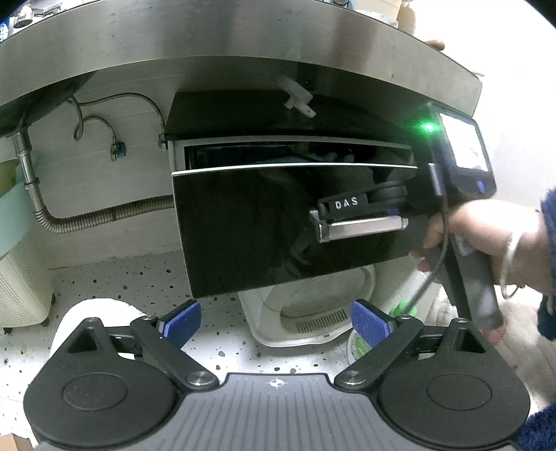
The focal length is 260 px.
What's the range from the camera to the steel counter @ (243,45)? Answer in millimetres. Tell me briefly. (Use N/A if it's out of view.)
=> The camera is 185 mm from the steel counter @ (243,45).
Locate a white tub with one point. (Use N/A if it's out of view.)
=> (313,312)
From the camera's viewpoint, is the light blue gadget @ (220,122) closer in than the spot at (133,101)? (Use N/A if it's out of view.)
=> N/A
